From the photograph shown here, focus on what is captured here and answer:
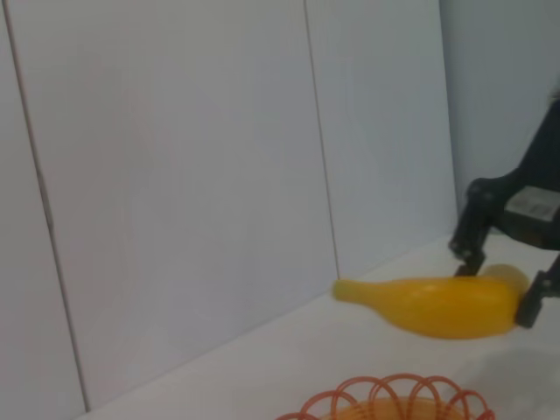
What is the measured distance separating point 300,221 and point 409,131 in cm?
30.5

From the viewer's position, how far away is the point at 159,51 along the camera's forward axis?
1.774ft

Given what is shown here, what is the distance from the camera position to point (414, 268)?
80.7cm

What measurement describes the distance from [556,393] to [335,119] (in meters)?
0.442

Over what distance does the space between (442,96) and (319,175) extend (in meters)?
0.371

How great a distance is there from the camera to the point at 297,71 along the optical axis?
0.686 metres

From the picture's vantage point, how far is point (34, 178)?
45.7 cm

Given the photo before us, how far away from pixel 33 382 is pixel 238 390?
0.586ft

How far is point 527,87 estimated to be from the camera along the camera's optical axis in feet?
2.920

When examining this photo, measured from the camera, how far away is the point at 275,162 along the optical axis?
663mm

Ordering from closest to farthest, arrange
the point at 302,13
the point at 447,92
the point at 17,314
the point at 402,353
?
the point at 17,314 < the point at 402,353 < the point at 302,13 < the point at 447,92

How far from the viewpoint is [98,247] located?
500 mm

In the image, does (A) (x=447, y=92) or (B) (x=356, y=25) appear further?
(A) (x=447, y=92)

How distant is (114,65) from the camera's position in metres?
0.506

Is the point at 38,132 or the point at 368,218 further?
the point at 368,218

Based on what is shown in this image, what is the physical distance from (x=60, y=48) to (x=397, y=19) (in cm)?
56.1

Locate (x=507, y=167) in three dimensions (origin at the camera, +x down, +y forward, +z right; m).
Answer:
(-0.079, 0.942, 0.409)

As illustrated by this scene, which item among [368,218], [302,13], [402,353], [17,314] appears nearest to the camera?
[17,314]

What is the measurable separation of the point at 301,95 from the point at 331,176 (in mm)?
121

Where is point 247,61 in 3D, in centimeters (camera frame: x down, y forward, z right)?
(-17.6, 62.5, -3.1)

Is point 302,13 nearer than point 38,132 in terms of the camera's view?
No

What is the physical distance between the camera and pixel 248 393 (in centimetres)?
49.6

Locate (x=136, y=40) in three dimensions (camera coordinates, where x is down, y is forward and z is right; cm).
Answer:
(-16.7, 52.2, -13.4)
